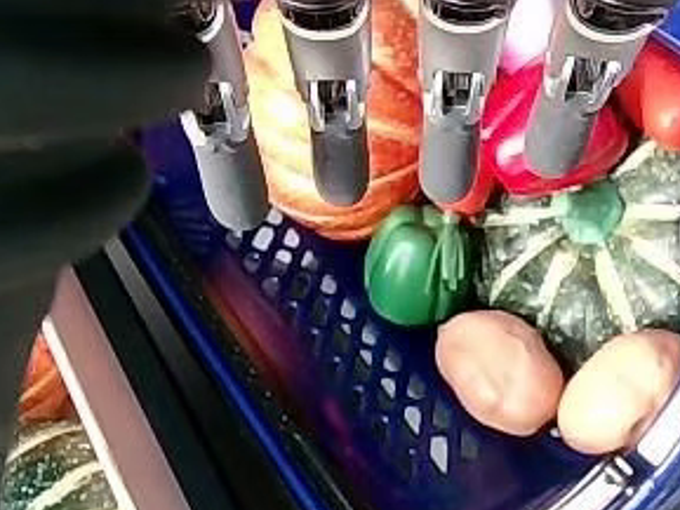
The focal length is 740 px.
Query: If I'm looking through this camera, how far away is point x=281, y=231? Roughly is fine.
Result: Roughly 23 in from the viewpoint.
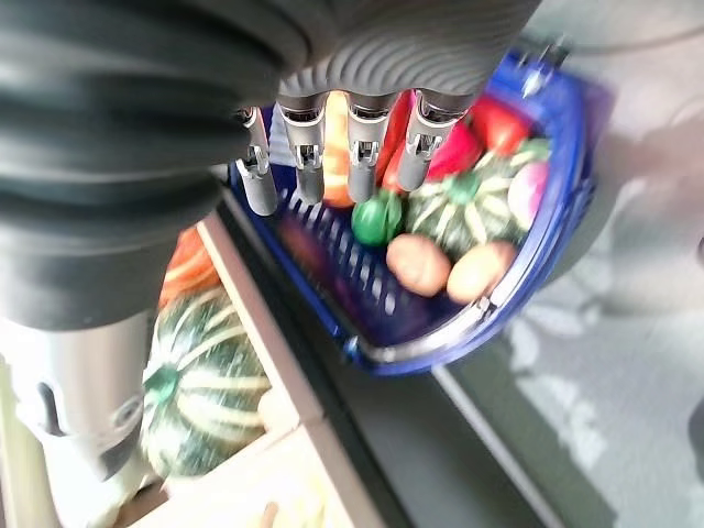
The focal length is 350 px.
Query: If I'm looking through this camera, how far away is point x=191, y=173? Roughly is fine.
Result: Roughly 2 in from the viewpoint.
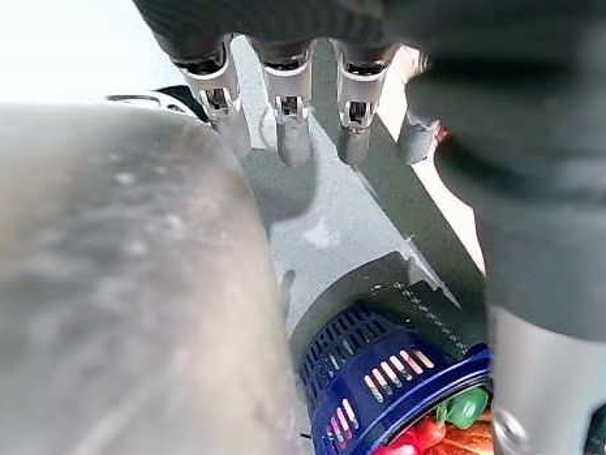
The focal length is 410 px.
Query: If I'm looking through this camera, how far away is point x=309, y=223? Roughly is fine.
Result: Roughly 30 in from the viewpoint.
